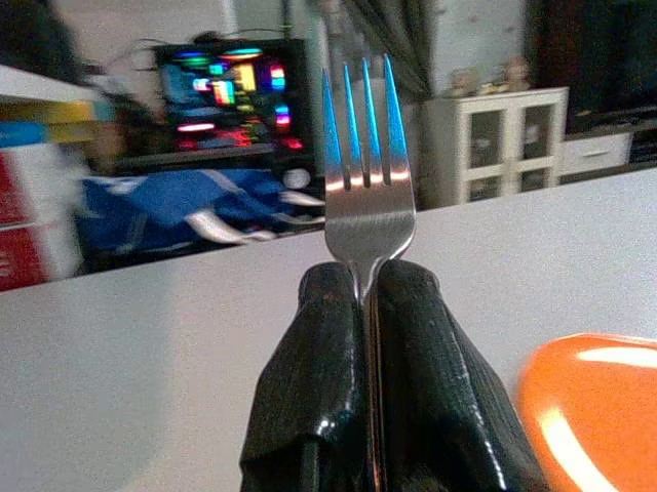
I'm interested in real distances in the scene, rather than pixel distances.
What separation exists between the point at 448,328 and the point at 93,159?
1093 millimetres

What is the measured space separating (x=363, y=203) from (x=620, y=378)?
0.309 metres

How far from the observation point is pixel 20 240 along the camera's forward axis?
1.952ft

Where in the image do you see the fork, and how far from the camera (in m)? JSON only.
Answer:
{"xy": [364, 180], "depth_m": 0.125}

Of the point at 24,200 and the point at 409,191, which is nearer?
the point at 409,191

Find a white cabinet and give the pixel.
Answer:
[494,137]

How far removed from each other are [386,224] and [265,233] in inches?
25.33

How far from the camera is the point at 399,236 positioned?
0.374 ft

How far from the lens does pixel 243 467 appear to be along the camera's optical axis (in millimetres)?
59

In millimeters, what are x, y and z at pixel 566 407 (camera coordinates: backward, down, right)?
(-292, 114, 163)

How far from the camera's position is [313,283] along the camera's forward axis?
0.290 feet

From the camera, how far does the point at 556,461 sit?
0.818 ft

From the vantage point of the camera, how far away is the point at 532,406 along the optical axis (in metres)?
0.294

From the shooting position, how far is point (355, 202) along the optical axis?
122 mm

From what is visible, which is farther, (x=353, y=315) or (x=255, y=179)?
(x=255, y=179)

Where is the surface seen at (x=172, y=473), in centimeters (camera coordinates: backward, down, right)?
(-27.5, 15.2, -10.6)

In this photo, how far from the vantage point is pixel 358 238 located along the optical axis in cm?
11.6

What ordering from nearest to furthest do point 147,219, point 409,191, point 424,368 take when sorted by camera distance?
point 424,368 < point 409,191 < point 147,219

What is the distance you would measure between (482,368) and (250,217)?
2.598 ft
